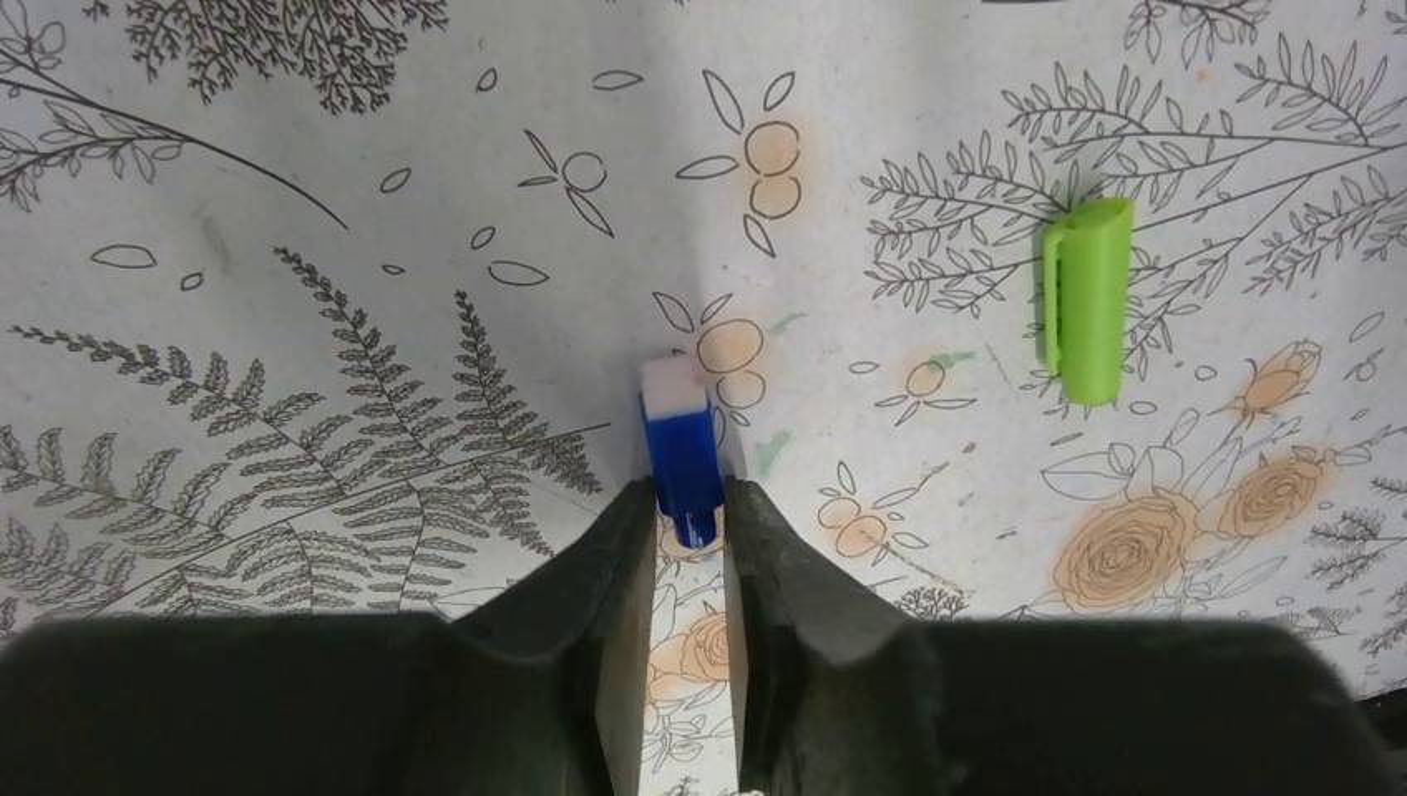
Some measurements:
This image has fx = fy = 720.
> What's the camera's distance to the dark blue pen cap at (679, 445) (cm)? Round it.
13
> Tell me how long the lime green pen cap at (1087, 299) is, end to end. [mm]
41
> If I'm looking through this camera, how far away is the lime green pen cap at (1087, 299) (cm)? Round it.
14
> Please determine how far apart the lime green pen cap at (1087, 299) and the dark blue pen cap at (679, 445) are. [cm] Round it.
8
